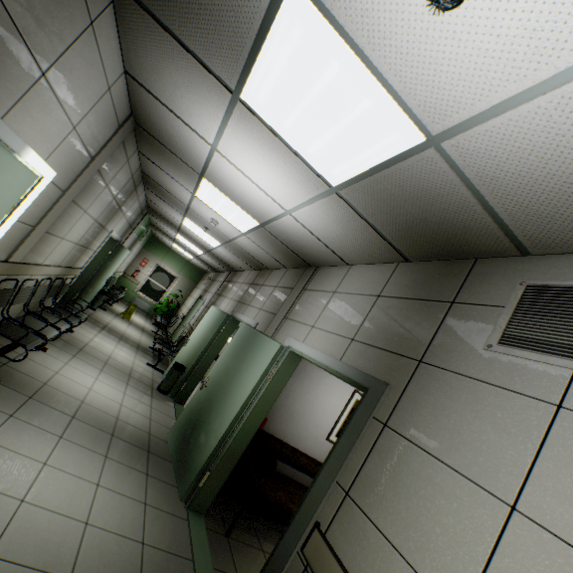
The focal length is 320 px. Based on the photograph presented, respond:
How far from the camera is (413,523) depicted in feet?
5.23

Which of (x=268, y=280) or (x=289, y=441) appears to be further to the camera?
(x=268, y=280)

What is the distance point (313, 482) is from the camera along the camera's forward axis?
2.24 meters

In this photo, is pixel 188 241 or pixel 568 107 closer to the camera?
pixel 568 107

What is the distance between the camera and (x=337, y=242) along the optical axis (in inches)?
137

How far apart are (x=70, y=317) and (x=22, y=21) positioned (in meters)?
4.92

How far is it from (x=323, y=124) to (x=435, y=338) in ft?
5.26

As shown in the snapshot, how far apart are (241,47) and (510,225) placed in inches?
74.2

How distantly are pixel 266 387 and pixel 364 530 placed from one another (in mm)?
2027

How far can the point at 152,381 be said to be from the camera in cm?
670

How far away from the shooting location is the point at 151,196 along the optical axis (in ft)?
23.3

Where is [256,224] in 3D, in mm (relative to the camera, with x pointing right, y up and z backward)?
(-439, 884, -4561)

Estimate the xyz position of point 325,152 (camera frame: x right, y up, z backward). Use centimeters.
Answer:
(27, 94, -228)

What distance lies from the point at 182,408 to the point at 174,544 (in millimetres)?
3544

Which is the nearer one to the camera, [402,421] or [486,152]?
[486,152]

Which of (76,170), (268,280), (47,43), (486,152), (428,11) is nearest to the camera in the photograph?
(428,11)

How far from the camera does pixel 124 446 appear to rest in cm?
380

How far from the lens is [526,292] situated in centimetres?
188

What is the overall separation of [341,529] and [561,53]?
2.44 meters

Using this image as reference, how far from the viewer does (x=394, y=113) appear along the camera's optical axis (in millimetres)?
1685

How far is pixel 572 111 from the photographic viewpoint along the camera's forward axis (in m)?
1.23

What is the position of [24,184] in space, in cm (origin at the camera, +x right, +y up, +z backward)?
(-222, 86, -268)

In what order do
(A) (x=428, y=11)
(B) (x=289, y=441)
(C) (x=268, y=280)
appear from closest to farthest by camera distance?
1. (A) (x=428, y=11)
2. (B) (x=289, y=441)
3. (C) (x=268, y=280)
